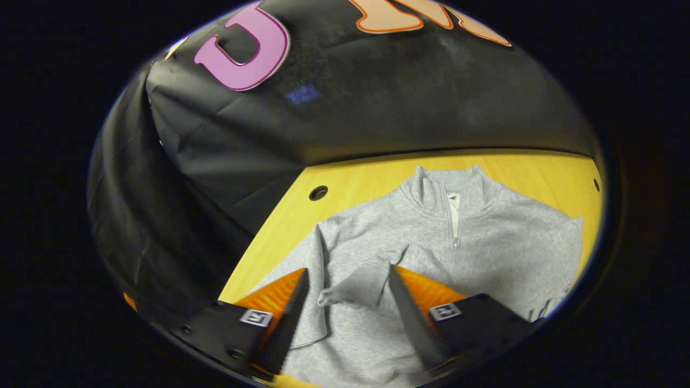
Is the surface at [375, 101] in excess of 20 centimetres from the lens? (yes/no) Yes
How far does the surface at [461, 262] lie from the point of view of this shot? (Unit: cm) Approx. 17.7 centimetres
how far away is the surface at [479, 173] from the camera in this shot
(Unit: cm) Approx. 25.2 centimetres
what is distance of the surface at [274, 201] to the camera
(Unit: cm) Approx. 63.5 centimetres
